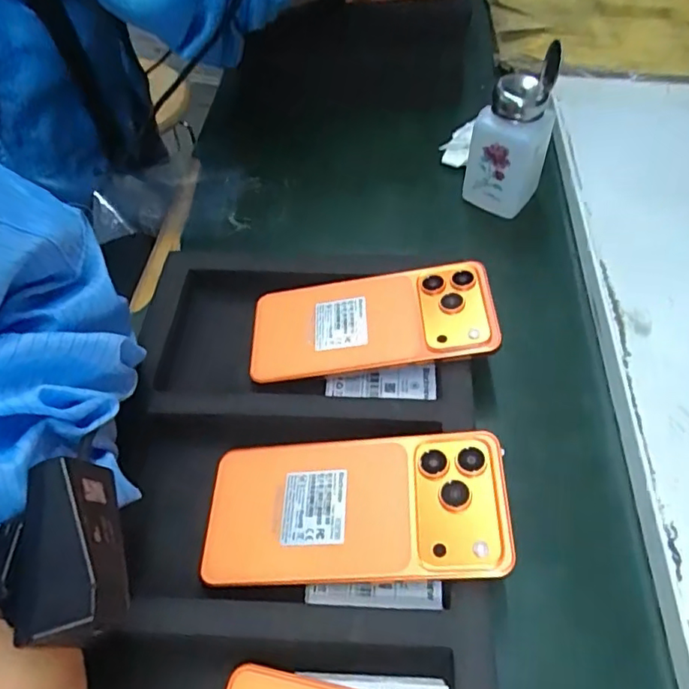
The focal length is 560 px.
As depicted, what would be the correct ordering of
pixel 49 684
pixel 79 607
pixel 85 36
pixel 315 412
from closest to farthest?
pixel 79 607 < pixel 49 684 < pixel 315 412 < pixel 85 36

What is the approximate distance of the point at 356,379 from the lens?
1.213 ft

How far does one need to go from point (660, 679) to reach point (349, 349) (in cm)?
23.7

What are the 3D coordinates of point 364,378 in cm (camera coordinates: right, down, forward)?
(1.4, 2.2, 37.0)

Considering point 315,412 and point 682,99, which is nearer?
point 315,412

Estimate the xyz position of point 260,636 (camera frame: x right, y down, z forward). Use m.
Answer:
(-0.039, 0.138, 0.271)

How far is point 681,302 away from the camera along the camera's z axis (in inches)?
15.34

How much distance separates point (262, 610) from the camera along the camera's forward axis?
27.8cm

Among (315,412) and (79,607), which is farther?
(315,412)

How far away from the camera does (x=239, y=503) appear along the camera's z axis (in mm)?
319

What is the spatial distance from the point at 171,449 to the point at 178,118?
2.886ft

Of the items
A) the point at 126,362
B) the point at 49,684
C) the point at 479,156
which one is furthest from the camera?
the point at 479,156

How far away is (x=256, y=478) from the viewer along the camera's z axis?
1.066 feet

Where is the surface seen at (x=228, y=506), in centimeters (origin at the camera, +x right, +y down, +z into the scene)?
(-6.4, 9.0, 31.9)

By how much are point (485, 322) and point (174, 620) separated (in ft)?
0.78

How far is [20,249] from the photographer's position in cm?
24.8

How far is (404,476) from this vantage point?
30.7 centimetres

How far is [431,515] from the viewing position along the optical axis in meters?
0.29

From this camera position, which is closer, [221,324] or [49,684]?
[49,684]

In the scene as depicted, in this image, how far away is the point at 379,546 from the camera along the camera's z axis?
0.29 metres

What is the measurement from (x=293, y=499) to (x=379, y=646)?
0.279 feet

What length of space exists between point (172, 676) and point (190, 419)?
13.1cm

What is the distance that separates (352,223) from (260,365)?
209mm
